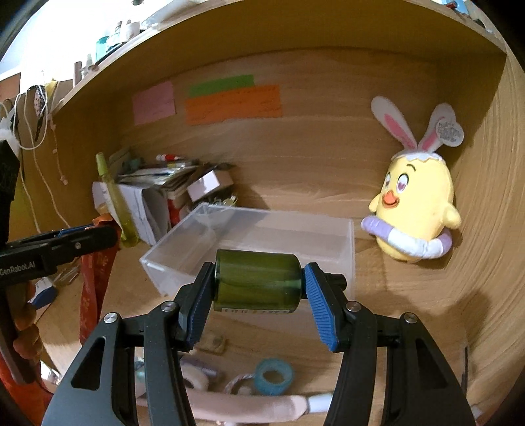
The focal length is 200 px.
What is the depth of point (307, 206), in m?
0.423
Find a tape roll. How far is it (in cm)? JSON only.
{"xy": [266, 388], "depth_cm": 13.9}
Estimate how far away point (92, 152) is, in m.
0.379
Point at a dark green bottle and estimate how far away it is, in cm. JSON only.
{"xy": [256, 281], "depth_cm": 11.0}
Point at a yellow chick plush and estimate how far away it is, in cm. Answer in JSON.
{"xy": [414, 216], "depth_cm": 21.6}
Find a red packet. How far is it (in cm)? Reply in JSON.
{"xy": [95, 265], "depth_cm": 12.0}
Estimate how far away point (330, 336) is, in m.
0.064
